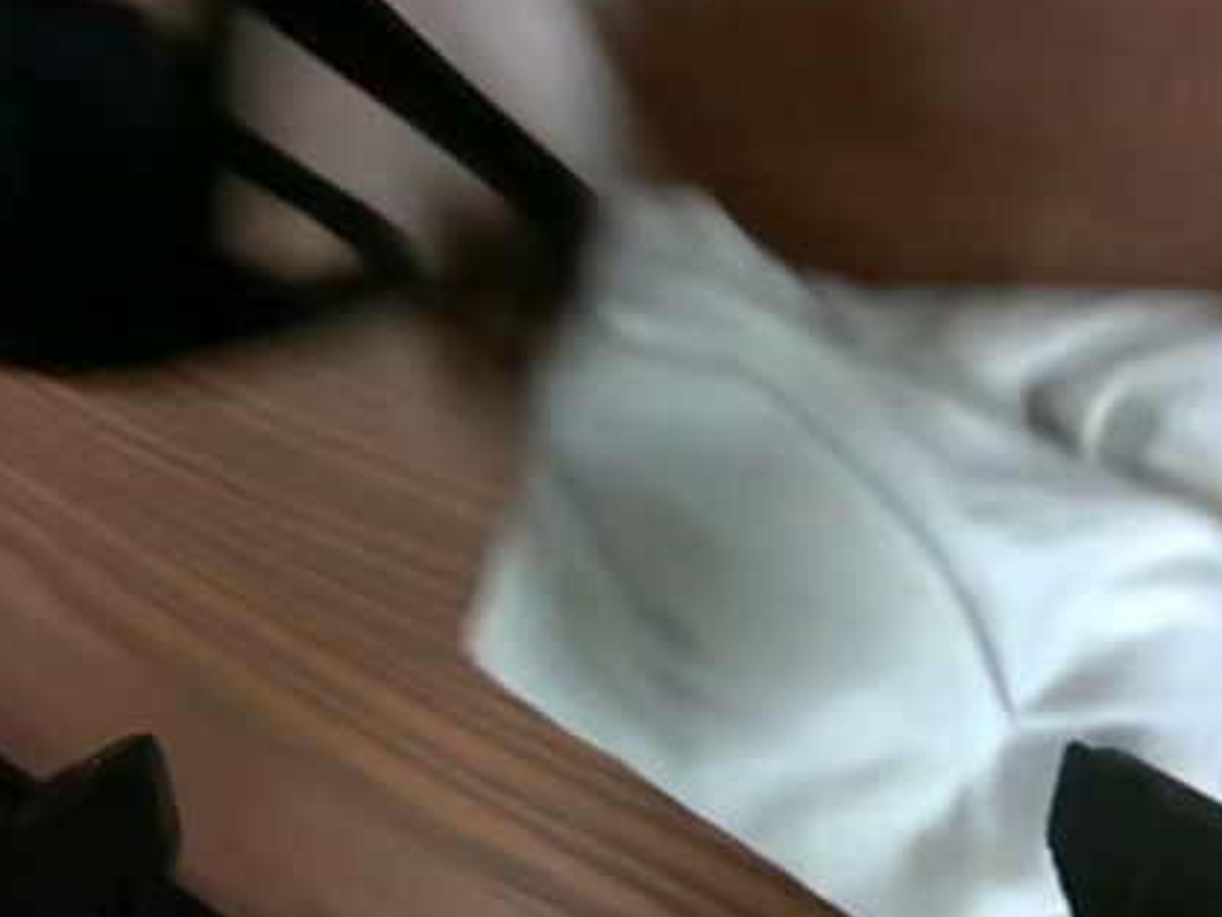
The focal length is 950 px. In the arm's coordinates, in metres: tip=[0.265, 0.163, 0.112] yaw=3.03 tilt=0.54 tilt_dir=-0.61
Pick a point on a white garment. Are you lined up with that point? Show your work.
White garment: at (933, 534)
Spot straight below the gripper: (906, 517)
Offset right in the image ≈ 0.005 m
Offset up in the image ≈ -0.002 m
Image right, in the arm's axes = (cos(yaw), sin(yaw)) = (cos(3.03), sin(3.03)) = (-0.994, 0.111)
Image up, in the arm's axes = (-sin(yaw), cos(yaw)) = (-0.111, -0.994)
Move = offset right · image right + offset up · image up = 0.005 · (-0.994, 0.111) + (-0.002) · (-0.111, -0.994) = (-0.005, 0.003) m
Target = tip + move = (0.265, 0.163) + (-0.005, 0.003) = (0.260, 0.166) m
Distance to move = √((-0.005)² + 0.003²) = 0.006 m
Lined up (within 0.02 m)? 0.006 < 0.02, so yes
